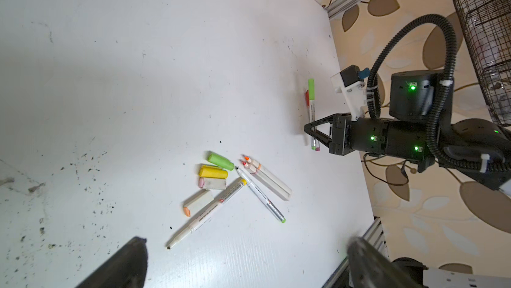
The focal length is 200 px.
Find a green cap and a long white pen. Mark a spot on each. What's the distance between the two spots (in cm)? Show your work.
Green cap: at (217, 160), depth ≈ 28.1 cm
Long white pen: at (252, 185), depth ≈ 32.0 cm
Difference in the image plane ≈ 6.4 cm
Depth difference = 32.0 - 28.1 = 3.9 cm
Straight-line distance = √(difference in the image plane² + depth difference²) = √(6.4² + 3.9²) = 7.5 cm
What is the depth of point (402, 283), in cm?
6.6
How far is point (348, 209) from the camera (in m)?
0.548
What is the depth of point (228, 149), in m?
0.310
